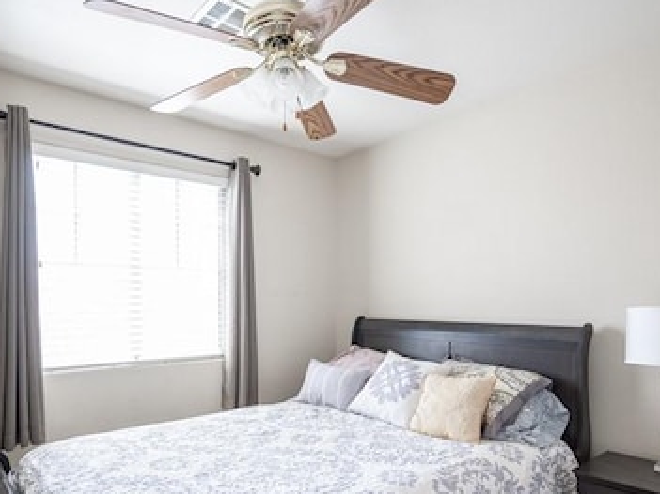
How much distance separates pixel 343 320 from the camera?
4.16 m

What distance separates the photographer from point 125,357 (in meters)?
3.11

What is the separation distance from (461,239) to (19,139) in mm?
2684

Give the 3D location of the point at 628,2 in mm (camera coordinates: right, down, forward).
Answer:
(1281, -1023, 2205)

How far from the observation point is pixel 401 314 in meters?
3.67

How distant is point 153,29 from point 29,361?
1836 millimetres

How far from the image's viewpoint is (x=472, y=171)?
130 inches

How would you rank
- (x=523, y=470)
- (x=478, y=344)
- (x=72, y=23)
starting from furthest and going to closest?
1. (x=478, y=344)
2. (x=72, y=23)
3. (x=523, y=470)

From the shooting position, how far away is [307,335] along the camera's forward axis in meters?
4.02

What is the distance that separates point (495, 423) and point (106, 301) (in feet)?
7.95

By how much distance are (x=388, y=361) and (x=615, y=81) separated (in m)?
1.99

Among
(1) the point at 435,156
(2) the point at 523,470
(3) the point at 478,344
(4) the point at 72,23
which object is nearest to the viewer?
(2) the point at 523,470

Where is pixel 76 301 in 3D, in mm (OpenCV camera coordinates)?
(-1540, 351, 2967)

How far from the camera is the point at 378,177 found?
13.1 feet

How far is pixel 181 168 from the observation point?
3.48 m

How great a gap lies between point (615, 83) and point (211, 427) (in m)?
2.83

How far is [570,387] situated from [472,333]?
2.18ft

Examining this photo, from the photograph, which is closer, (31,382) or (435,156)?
(31,382)

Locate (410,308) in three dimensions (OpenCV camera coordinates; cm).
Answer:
(61, 49, 360)

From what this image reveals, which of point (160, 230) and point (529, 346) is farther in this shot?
point (160, 230)

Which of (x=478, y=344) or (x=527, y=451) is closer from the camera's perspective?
(x=527, y=451)

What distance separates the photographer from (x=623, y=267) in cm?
252

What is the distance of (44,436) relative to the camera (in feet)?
8.65
